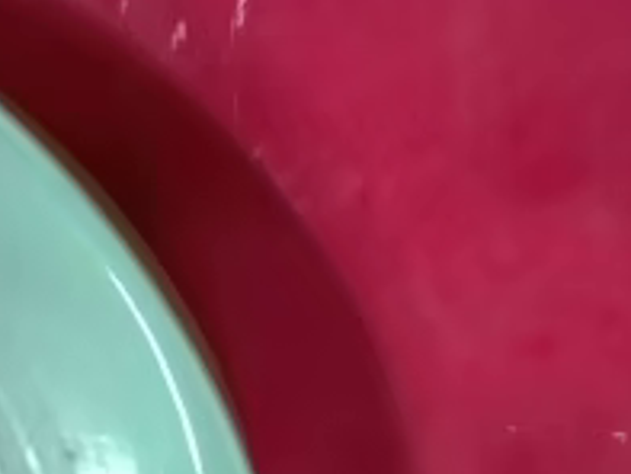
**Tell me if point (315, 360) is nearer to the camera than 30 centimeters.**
Yes

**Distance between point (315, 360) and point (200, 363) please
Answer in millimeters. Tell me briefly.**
Straight-line distance, point (315, 360) to point (200, 363): 16 millimeters.

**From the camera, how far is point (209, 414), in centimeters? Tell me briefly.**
The distance between the lens and point (209, 414) is 13.7 centimeters.

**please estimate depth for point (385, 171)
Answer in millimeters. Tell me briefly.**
In this image, the depth of point (385, 171) is roughly 132 millimeters.

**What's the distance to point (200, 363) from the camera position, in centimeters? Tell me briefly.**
Point (200, 363) is at a depth of 13.4 centimeters.

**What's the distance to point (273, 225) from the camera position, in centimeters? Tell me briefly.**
The distance from the camera to point (273, 225) is 13.7 centimeters.

